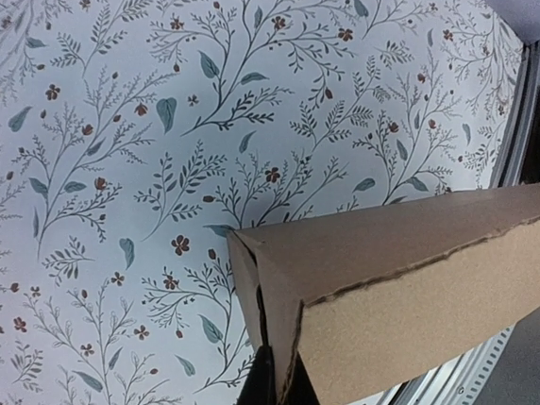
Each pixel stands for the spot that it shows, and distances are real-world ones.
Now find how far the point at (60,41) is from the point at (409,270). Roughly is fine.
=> 0.36 m
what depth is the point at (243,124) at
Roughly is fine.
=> 0.29 m
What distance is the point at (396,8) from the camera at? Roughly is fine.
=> 0.33 m
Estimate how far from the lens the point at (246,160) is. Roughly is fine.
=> 0.29 m
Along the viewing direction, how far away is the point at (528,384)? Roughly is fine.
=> 0.36 m
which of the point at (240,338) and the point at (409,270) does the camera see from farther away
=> the point at (240,338)
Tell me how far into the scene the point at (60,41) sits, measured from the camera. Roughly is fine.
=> 0.26 m
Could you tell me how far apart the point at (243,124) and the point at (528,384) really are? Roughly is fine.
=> 0.61 m
